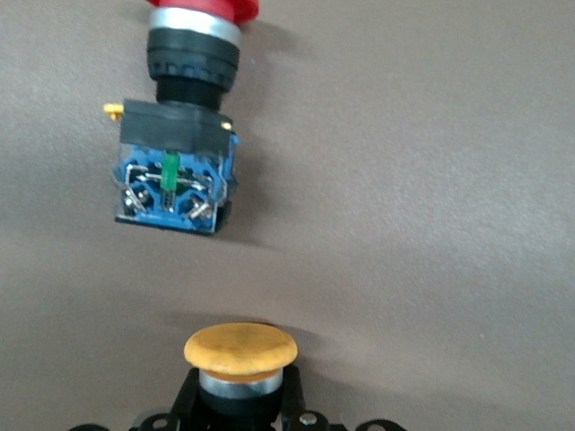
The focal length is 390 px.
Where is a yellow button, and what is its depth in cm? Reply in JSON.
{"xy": [243, 350], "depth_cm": 13.0}
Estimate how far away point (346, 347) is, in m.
0.156
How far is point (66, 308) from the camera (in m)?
0.160
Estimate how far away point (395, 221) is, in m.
0.149
